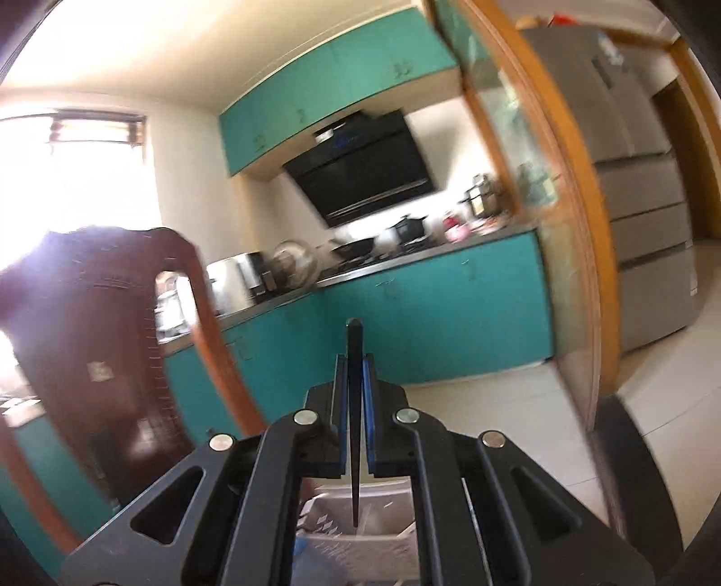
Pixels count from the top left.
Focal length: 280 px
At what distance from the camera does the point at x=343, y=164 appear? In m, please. Approximately 1.71 m.
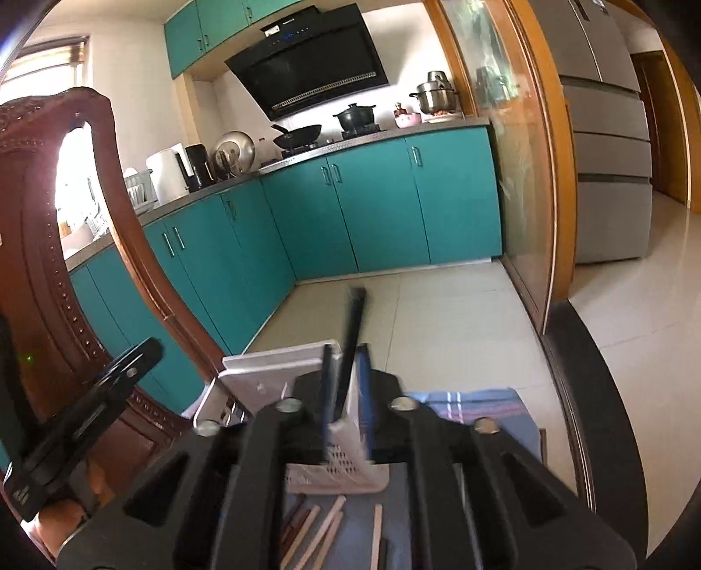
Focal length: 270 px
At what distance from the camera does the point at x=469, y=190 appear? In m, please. Approximately 1.20 m.
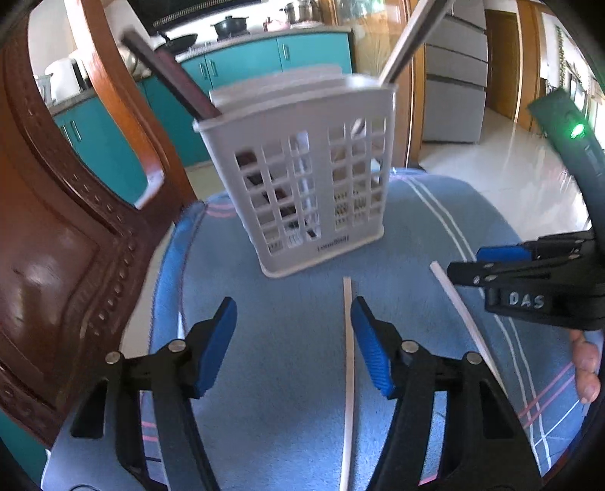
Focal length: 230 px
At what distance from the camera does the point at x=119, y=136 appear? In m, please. Approximately 0.79 m.
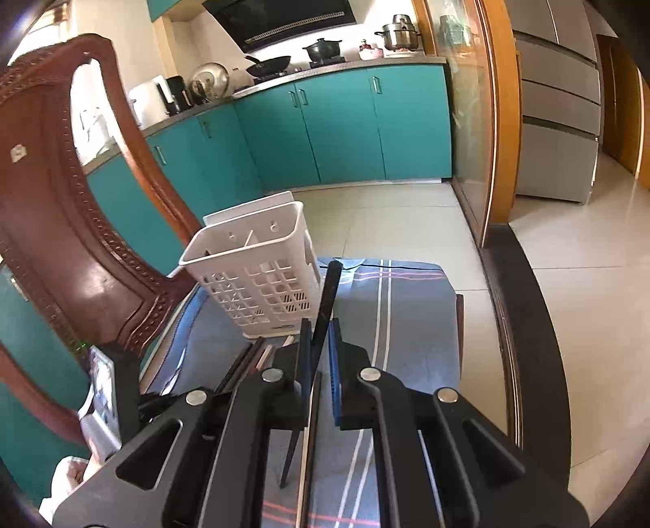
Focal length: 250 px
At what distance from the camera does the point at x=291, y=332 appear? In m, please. Approximately 0.33 m.
